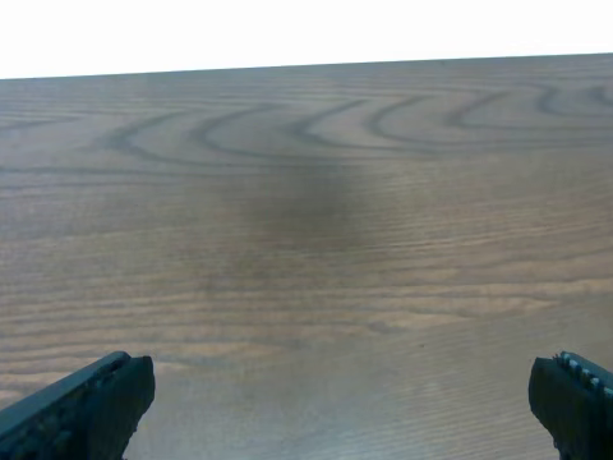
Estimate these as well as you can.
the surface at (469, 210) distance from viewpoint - 458 millimetres
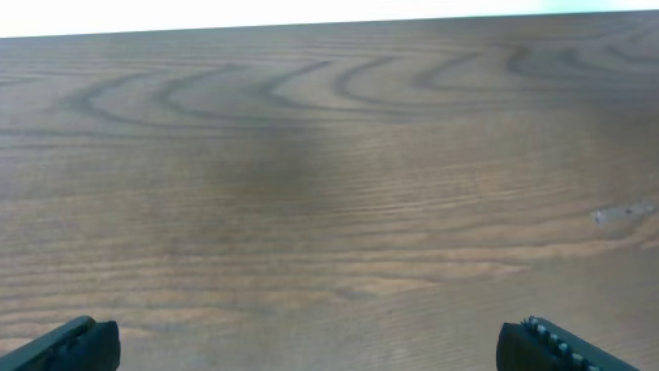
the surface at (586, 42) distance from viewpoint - 616 millimetres
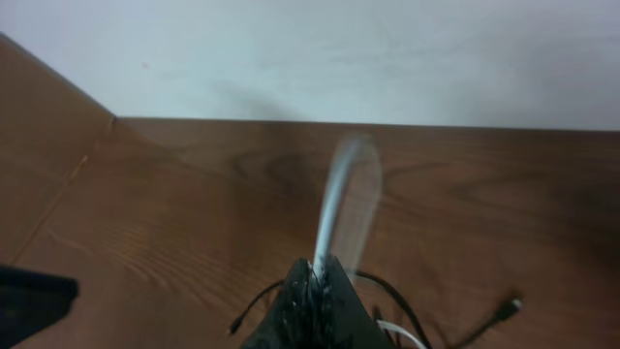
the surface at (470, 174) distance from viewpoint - 432 millimetres
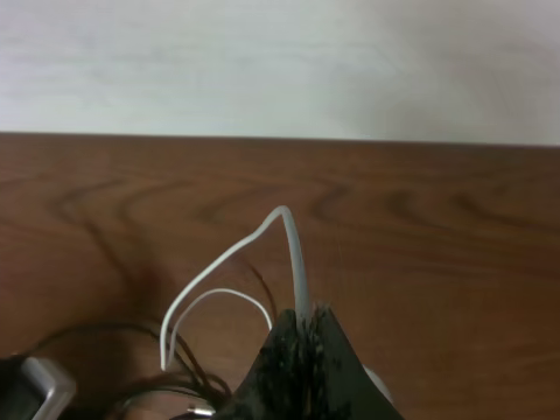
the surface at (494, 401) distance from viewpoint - 350 millimetres
